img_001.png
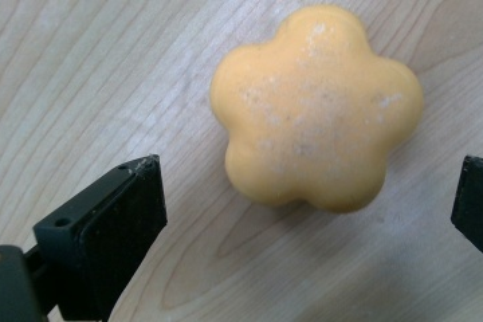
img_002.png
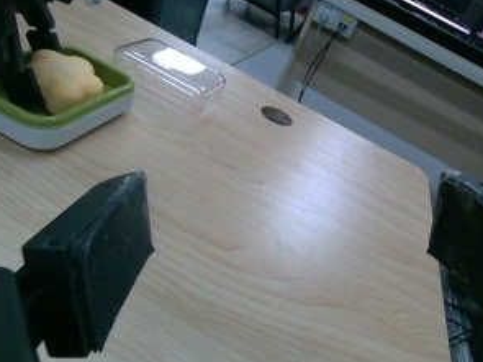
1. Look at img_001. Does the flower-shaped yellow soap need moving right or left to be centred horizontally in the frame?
left
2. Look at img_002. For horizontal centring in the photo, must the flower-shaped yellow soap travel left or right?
right
